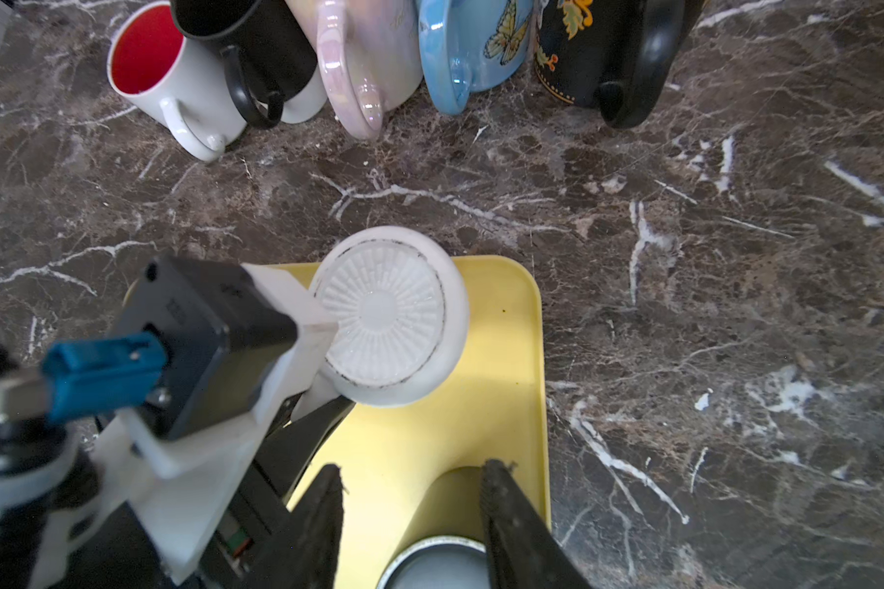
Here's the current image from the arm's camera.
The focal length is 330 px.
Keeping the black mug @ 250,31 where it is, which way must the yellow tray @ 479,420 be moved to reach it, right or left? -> Left
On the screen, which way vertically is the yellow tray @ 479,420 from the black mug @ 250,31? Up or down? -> Down
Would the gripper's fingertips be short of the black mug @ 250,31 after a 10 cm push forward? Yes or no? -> Yes
